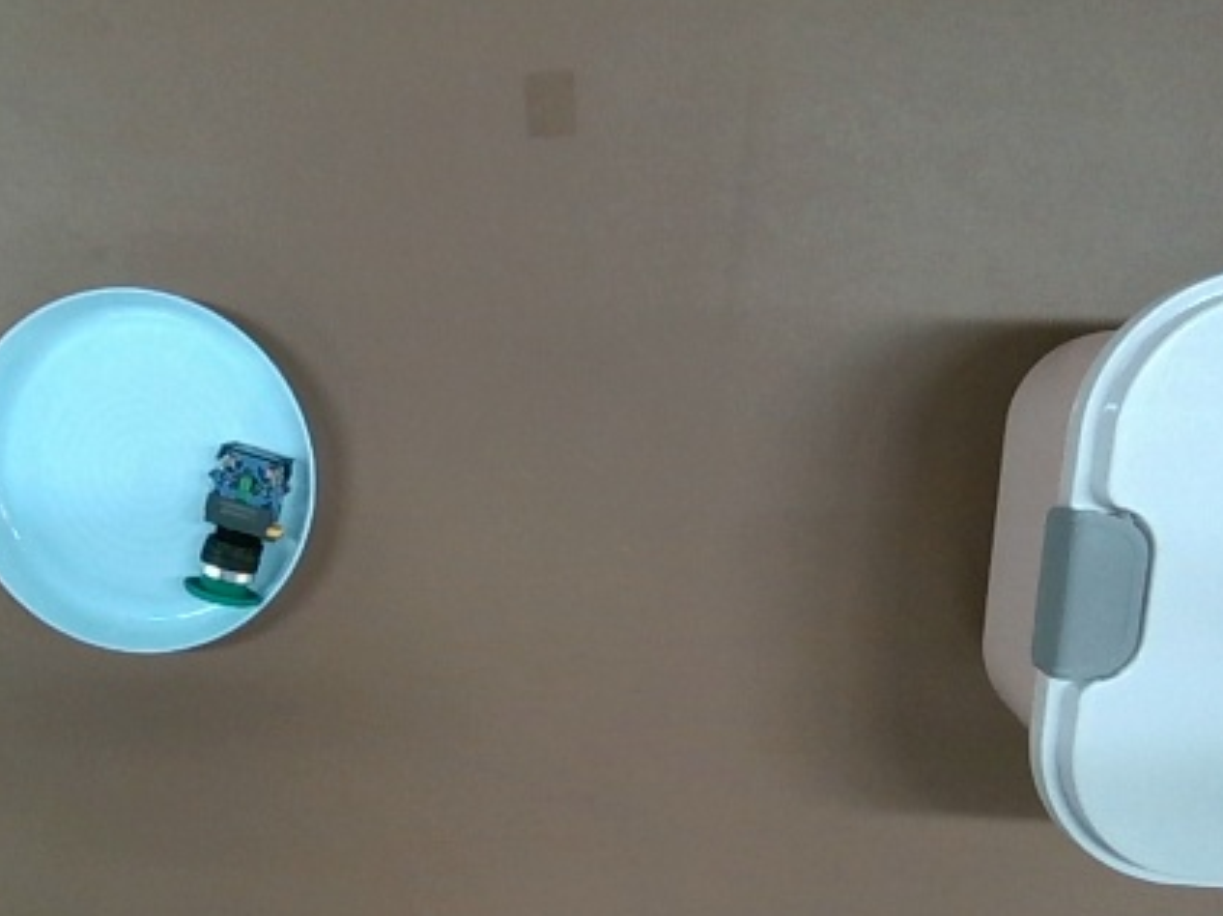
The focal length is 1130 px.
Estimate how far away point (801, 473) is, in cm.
56.4
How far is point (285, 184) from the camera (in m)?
0.549
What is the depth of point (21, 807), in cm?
62.5
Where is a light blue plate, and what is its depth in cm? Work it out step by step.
Pixel: (102, 407)
Edges: (11, 594), (257, 348)
Apparent size = √((257 - 11)² + (594 - 348)²) = 348 px
True size ≈ 18.4 cm
Depth = focal length · true size / apparent size = 1130 · 18.4 / 348 = 59.7 cm
